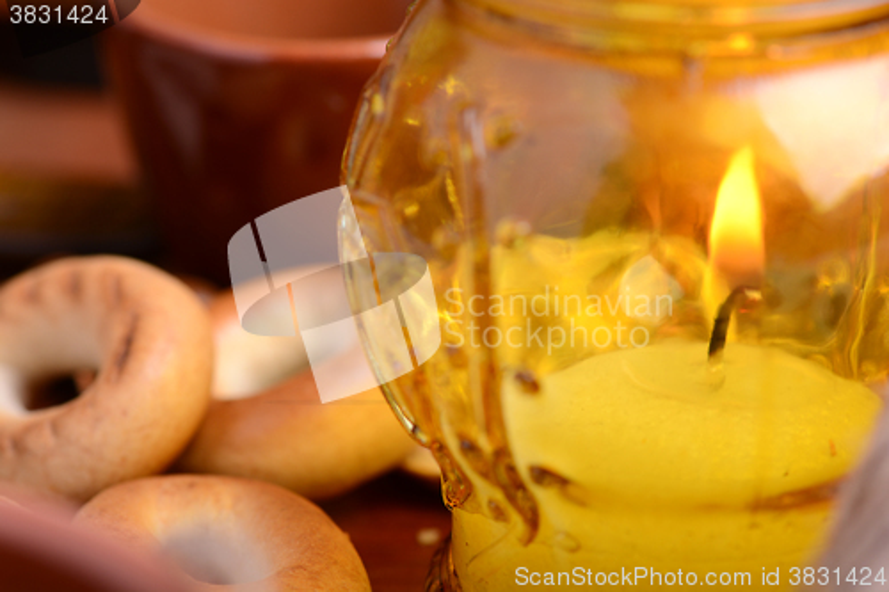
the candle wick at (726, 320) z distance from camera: 16.7 centimetres
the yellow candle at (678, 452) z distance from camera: 16.6 centimetres
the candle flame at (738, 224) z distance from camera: 16.0 centimetres
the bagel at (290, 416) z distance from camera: 22.3 centimetres
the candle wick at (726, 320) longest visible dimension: 1.0 centimetres
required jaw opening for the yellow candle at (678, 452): 4.9 centimetres
